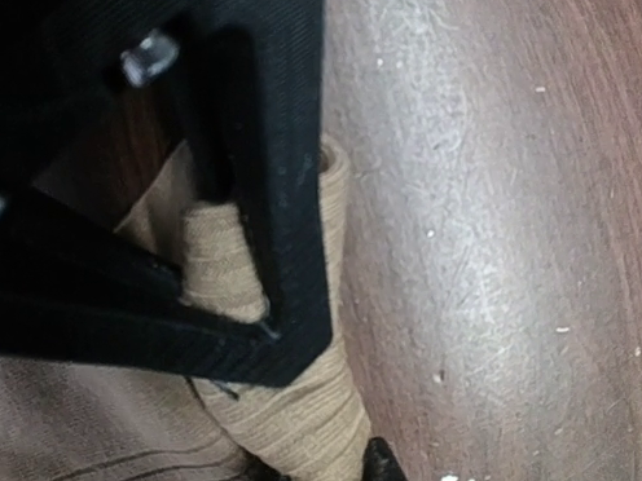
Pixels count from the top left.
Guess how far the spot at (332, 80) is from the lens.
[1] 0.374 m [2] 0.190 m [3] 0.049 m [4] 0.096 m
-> [4] 0.096 m
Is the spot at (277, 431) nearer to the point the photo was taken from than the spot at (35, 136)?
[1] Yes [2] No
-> [2] No
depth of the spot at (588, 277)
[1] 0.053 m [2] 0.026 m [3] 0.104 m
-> [3] 0.104 m
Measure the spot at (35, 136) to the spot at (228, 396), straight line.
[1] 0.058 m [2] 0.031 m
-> [1] 0.058 m
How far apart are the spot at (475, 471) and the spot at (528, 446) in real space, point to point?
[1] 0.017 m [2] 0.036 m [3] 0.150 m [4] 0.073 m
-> [1] 0.017 m
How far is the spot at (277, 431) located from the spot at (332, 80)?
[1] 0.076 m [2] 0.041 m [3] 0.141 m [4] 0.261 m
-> [1] 0.076 m
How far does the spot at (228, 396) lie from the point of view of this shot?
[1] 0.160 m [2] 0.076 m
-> [2] 0.076 m
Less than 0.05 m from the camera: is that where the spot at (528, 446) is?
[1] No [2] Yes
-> [1] No
